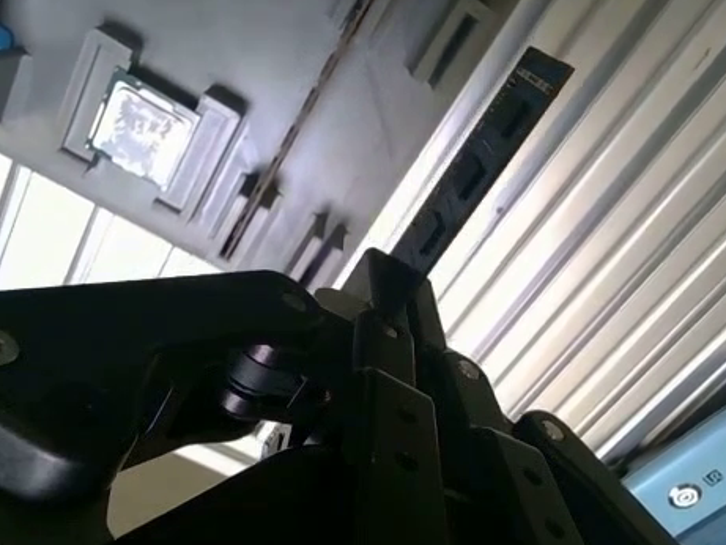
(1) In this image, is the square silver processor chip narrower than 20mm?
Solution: No
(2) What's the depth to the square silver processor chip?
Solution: About 254mm
